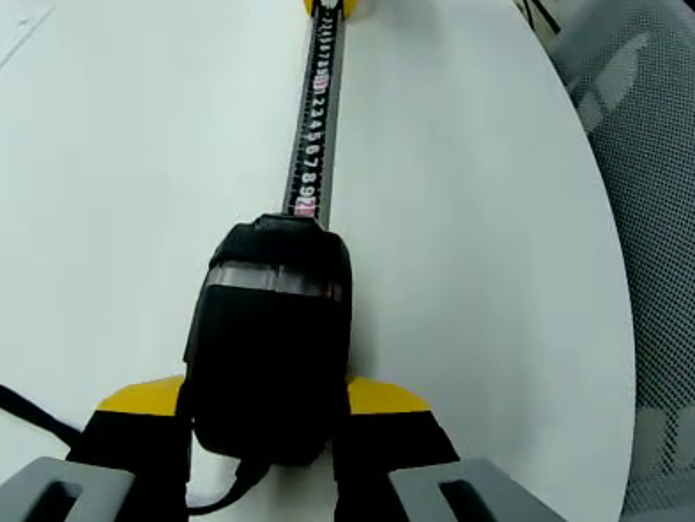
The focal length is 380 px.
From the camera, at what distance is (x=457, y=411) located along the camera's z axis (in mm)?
177

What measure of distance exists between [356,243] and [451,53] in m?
0.211

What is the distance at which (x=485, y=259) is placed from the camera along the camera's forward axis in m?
0.211

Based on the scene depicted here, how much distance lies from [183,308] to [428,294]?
0.421 feet

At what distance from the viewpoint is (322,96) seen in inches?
9.18

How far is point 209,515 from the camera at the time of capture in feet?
0.456

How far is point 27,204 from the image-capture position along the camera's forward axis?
0.182m

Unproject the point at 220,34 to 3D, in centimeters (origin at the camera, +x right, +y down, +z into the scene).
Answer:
(-10.4, -19.5, 26.7)

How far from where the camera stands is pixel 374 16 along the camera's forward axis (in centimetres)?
29.9

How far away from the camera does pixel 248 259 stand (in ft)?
0.330

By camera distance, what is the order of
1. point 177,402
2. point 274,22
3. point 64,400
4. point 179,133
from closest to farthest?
1. point 177,402
2. point 64,400
3. point 179,133
4. point 274,22

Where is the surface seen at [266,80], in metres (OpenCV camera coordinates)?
(-0.057, -0.132, 0.247)

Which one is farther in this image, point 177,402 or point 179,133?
point 179,133

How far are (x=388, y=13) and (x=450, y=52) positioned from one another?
77 millimetres

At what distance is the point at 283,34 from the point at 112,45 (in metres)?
0.165

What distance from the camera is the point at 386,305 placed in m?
0.193

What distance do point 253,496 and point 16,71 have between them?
1.396 ft

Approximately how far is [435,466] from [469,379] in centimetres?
12.3

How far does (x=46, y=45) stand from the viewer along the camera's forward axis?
0.249m

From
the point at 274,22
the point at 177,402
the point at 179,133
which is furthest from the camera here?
the point at 274,22

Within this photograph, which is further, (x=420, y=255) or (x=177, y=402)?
(x=420, y=255)

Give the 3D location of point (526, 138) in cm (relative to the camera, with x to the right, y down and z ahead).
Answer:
(14.2, -8.7, 25.6)
